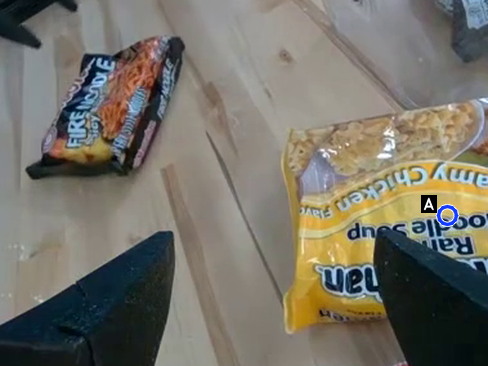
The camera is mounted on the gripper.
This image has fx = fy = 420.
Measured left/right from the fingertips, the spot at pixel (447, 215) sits 8 centimetres to the right.
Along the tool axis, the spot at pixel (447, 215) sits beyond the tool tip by 8 centimetres.
